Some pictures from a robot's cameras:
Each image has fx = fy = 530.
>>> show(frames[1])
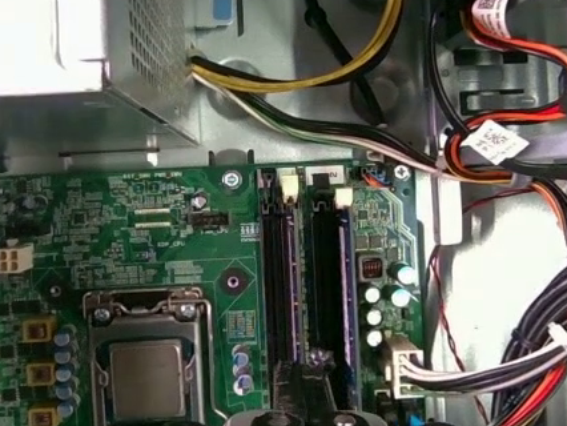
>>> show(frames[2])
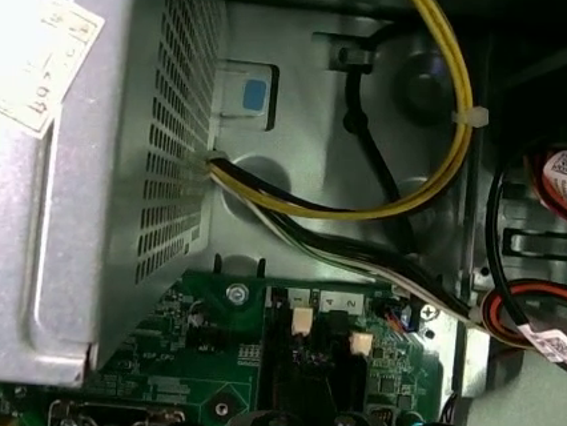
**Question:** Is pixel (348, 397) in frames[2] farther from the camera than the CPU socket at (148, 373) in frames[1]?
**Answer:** nope

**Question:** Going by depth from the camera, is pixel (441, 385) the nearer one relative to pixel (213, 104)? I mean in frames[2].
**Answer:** nope

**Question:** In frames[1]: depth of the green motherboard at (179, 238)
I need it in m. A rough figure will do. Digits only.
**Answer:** 0.22

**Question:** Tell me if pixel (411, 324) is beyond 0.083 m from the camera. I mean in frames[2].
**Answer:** yep

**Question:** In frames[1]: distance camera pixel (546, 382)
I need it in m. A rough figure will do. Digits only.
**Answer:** 0.19

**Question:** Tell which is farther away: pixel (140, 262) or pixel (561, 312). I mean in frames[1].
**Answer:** pixel (140, 262)

